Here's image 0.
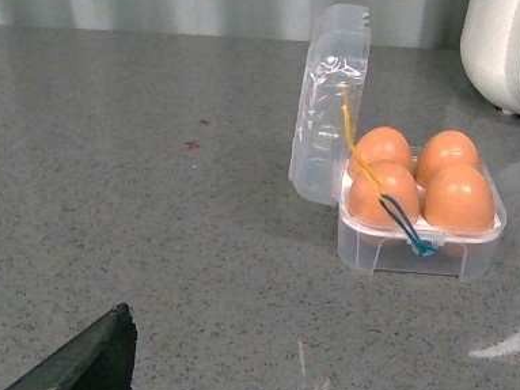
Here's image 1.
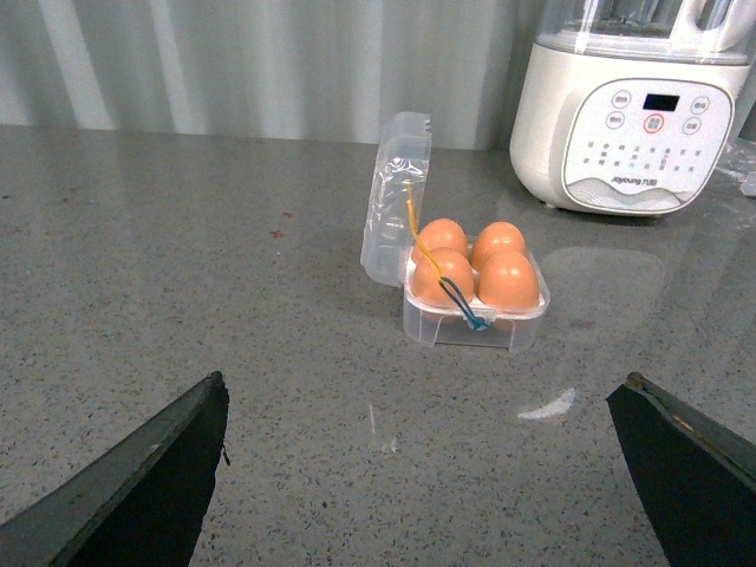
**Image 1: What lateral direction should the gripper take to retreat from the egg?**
Left

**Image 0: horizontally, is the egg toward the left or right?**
Right

